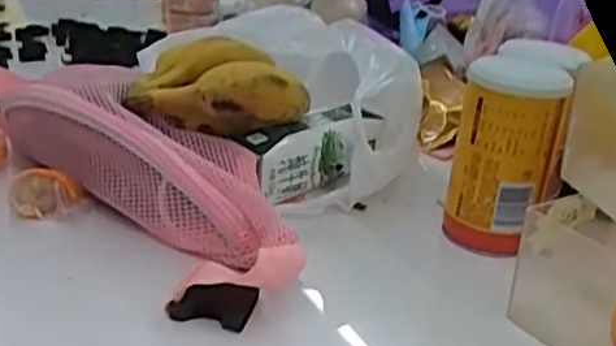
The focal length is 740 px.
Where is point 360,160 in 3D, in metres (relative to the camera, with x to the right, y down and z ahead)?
(0.037, -0.009, 0.516)

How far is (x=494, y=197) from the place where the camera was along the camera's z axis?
0.485 m

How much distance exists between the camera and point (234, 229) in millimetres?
451

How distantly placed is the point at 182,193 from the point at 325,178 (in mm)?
138

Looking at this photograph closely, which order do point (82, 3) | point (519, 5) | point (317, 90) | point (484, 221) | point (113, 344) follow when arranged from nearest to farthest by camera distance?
point (113, 344), point (484, 221), point (317, 90), point (519, 5), point (82, 3)

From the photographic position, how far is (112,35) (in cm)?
90.8

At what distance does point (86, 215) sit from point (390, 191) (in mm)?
225

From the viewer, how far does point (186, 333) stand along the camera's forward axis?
40.1cm

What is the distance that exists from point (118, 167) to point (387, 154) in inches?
7.29

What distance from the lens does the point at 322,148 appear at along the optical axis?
550mm

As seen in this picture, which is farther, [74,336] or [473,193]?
[473,193]

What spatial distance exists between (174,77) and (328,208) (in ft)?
0.467

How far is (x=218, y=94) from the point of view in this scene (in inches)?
19.47

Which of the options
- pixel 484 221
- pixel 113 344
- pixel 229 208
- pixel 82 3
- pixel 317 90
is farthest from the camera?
pixel 82 3

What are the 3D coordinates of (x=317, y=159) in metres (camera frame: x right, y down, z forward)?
(0.007, -0.010, 0.548)

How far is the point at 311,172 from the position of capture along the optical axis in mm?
546

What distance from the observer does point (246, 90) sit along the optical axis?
1.629ft

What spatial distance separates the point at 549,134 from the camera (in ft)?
1.541

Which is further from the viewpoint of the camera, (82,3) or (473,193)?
(82,3)

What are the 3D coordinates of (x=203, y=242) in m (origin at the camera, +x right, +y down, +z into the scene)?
(-0.065, 0.044, 0.464)

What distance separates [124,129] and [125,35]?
0.487 meters

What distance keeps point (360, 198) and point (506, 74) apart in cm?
13.5

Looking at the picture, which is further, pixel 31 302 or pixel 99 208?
pixel 99 208
